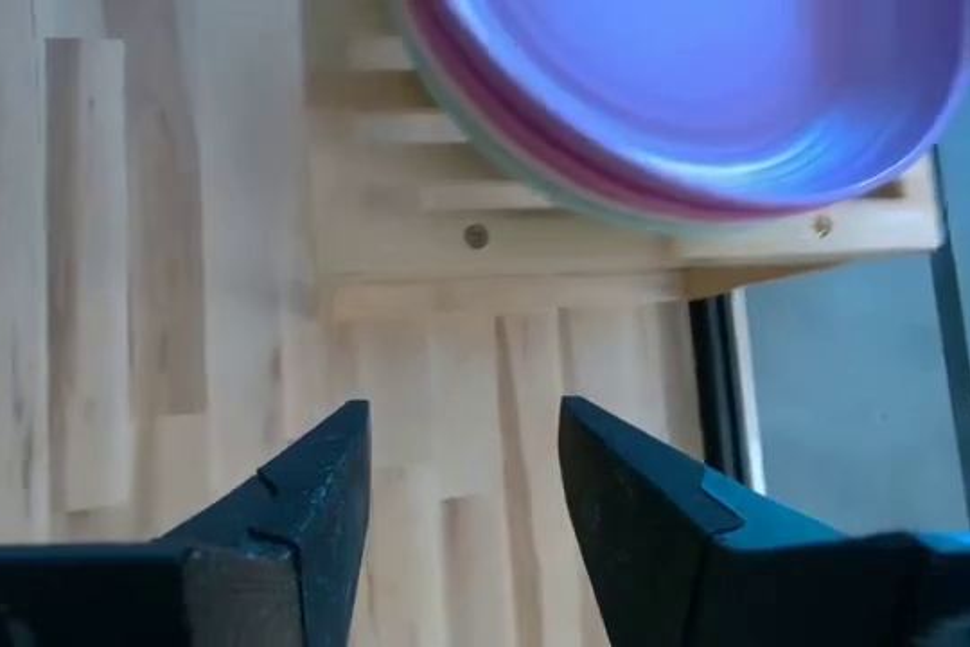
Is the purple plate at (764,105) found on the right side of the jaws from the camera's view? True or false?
true
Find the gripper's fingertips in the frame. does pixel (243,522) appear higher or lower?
In the frame, pixel (243,522) appears lower than the gripper's fingertips.
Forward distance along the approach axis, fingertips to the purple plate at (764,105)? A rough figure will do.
10 cm or so.
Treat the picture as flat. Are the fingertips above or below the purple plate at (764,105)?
The fingertips appear below the purple plate at (764,105) in the picture.
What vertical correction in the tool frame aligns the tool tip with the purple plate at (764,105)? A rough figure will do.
6 cm up in the wrist view.
